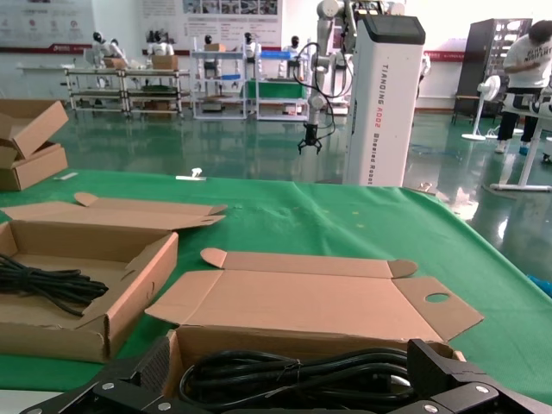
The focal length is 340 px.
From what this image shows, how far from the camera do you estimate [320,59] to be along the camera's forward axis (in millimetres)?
1867

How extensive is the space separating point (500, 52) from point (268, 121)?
353.2 cm

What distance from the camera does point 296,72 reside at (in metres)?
5.500

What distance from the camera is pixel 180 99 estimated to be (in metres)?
6.007

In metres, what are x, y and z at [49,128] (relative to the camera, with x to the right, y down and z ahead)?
(-0.524, -0.183, 0.768)

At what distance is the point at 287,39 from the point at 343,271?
20.695 ft

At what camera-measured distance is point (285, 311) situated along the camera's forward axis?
339mm

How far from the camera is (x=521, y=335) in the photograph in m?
0.354

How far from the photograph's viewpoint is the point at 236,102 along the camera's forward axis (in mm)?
5735

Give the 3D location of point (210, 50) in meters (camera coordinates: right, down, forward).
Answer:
(-1.116, -2.610, 5.551)

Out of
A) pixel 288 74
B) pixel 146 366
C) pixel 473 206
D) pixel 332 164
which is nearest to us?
pixel 146 366

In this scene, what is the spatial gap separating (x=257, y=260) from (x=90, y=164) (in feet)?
11.143

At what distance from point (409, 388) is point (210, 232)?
1.289 ft

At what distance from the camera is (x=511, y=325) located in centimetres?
36.9

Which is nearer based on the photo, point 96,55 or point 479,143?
point 479,143

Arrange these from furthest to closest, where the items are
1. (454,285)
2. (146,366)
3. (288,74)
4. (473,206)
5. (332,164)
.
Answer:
1. (288,74)
2. (332,164)
3. (473,206)
4. (454,285)
5. (146,366)

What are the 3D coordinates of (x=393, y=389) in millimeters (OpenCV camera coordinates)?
(86, 134, 248)

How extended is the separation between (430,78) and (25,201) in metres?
6.206

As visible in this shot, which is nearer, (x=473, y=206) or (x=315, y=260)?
(x=315, y=260)

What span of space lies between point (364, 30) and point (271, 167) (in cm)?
197.9

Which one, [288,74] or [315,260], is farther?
[288,74]

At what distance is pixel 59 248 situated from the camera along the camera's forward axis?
0.475 meters

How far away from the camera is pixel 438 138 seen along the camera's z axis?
450.6cm
